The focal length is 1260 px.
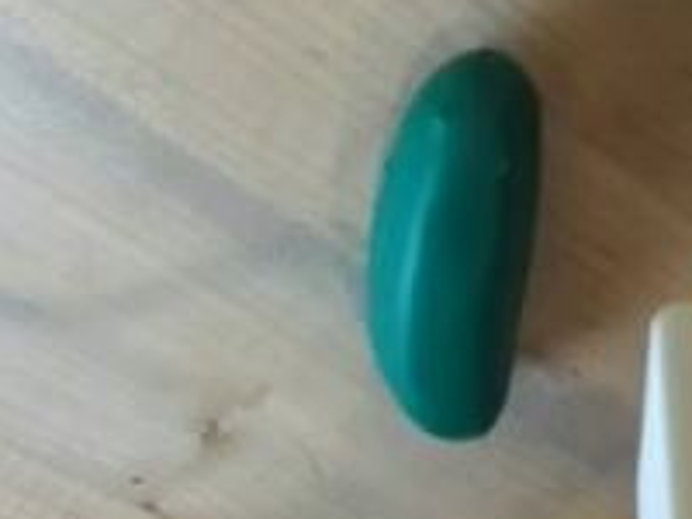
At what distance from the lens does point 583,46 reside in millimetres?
243

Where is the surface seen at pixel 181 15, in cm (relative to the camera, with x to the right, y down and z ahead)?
(-3.0, -4.6, 24.5)

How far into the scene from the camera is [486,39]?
9.59 inches

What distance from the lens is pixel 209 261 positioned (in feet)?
0.886

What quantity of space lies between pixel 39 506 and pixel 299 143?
0.108 m

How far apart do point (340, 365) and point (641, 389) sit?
68 mm

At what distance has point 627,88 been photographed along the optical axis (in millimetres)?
247

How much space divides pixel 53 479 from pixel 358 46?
0.402 ft

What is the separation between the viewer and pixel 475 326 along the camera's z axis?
9.45 inches

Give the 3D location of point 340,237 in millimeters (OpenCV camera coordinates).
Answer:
(0, -5, 266)

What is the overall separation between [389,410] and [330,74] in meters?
0.081

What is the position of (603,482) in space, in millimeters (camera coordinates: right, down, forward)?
(61, 53, 295)

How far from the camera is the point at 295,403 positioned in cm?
28.7

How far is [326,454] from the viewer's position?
0.963 ft

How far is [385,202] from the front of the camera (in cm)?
23.7

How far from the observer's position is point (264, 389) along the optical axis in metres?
0.285
